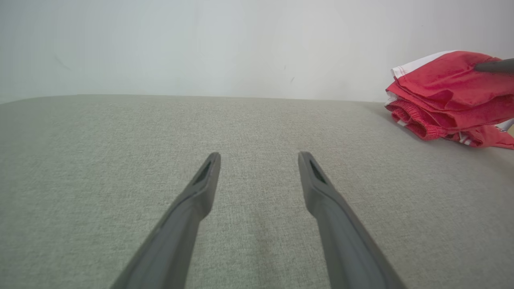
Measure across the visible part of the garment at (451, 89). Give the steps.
Physical size: about 13.9 cm
Opposite edges: (448, 139), (454, 51)
Size in the image = sqrt((454 - 448)^2 + (139 - 51)^2) = 88 px
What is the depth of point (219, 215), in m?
0.150
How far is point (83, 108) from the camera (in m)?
0.270
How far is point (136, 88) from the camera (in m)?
0.469
